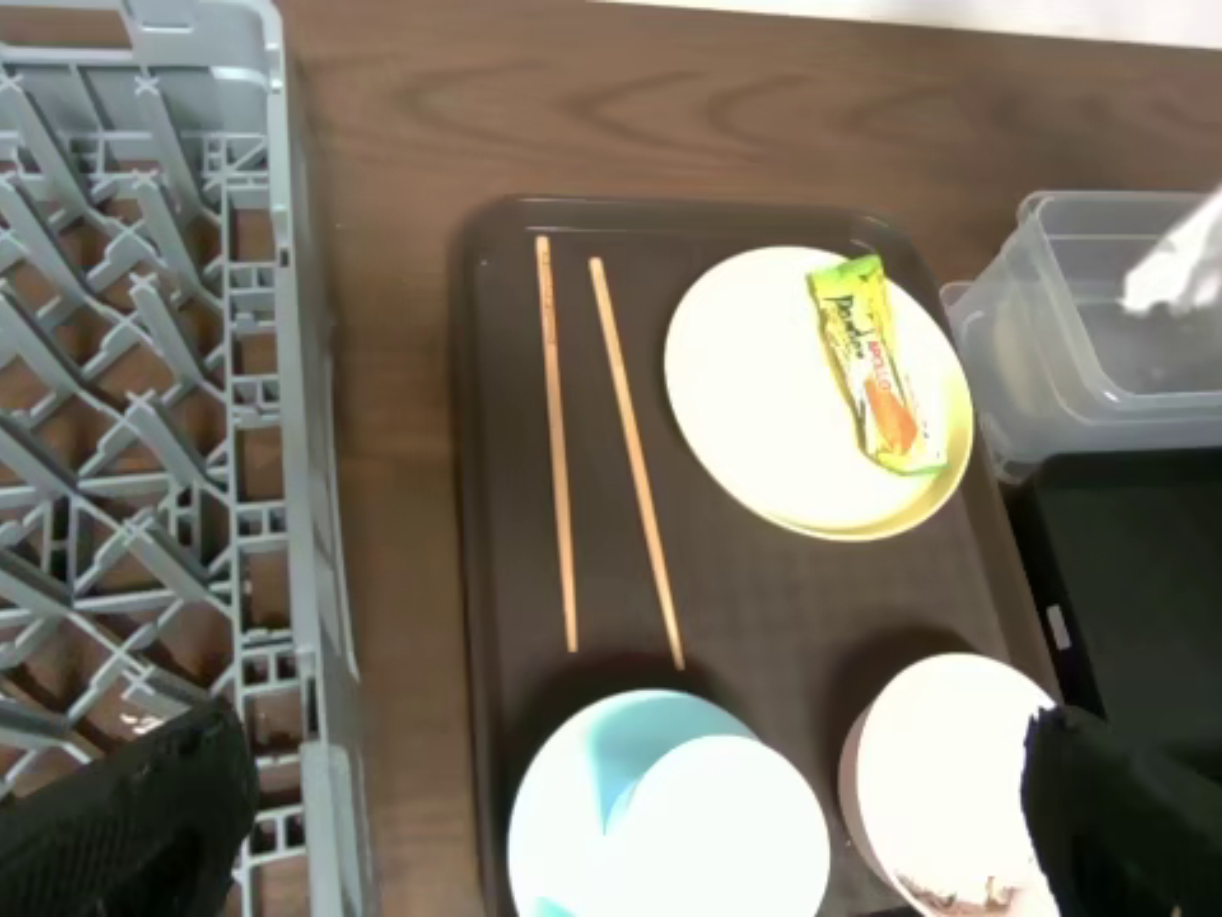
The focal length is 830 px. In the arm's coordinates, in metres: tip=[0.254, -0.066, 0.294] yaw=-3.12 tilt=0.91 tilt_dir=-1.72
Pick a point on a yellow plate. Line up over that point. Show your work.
Yellow plate: at (759, 406)
Going straight down, the gripper lands at: (474, 819)
Error right in the picture ≈ 0.141 m
Error up in the picture ≈ 0.218 m
Picture right, in the arm's axes = (cos(yaw), sin(yaw)) = (cos(-3.12), sin(-3.12)) = (-1.000, -0.022)
Picture up, in the arm's axes = (-sin(yaw), cos(yaw)) = (0.022, -1.000)
Move = error right × picture right + error up × picture up = 0.141 × (-1.000, -0.022) + 0.218 × (0.022, -1.000) = (-0.136, -0.221) m
Goal = tip + move = (0.254, -0.066) + (-0.136, -0.221) = (0.118, -0.287) m
Length of the move = √((-0.136)² + (-0.221)²) = 0.259 m
Already lined up (within 0.02 m)? 0.259 ≥ 0.02, so no
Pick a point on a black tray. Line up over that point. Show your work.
Black tray: at (810, 615)
Going straight down, the gripper lands at: (474, 819)
Error right in the picture ≈ 0.164 m
Error up in the picture ≈ 0.099 m
Picture right, in the arm's axes = (cos(yaw), sin(yaw)) = (cos(-3.12), sin(-3.12)) = (-1.000, -0.022)
Picture up, in the arm's axes = (-sin(yaw), cos(yaw)) = (0.022, -1.000)
Move = error right × picture right + error up × picture up = 0.164 × (-1.000, -0.022) + 0.099 × (0.022, -1.000) = (-0.162, -0.103) m
Goal = tip + move = (0.254, -0.066) + (-0.162, -0.103) = (0.092, -0.169) m
Length of the move = √((-0.162)² + (-0.103)²) = 0.192 m
Already lined up (within 0.02 m)? 0.192 ≥ 0.02, so no
